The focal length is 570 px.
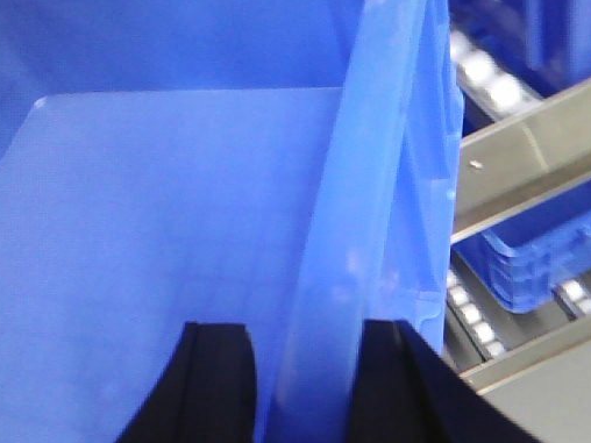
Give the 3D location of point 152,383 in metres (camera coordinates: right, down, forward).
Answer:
(-0.076, 0.086, 0.307)

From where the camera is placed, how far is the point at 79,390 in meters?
0.297

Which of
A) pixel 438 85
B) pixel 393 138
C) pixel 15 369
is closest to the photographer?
pixel 393 138

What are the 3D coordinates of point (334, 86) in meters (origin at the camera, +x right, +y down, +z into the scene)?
(0.023, -0.080, 0.336)

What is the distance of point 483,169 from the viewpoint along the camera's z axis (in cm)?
40.4

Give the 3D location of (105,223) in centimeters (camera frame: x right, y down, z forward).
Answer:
(-11.9, 0.1, 35.5)

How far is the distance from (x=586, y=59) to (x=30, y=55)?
14.79 inches

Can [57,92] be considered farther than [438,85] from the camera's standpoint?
Yes

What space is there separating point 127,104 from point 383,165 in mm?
290

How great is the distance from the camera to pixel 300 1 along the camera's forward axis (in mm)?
308

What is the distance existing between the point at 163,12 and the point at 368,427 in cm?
32.8

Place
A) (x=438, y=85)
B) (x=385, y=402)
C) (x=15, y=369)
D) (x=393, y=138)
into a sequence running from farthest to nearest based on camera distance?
1. (x=15, y=369)
2. (x=438, y=85)
3. (x=393, y=138)
4. (x=385, y=402)

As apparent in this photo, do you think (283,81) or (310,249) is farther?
(283,81)

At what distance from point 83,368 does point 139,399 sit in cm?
3.4

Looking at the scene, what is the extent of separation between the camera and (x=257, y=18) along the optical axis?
0.311 metres

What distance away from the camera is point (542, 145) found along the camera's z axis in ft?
1.317

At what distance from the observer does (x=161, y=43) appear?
37.2 cm

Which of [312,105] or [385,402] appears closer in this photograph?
[385,402]

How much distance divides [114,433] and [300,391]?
0.748 feet

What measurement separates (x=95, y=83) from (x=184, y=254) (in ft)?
0.414

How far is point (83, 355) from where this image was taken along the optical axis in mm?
304

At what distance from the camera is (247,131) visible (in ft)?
1.155

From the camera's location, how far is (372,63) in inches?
5.73
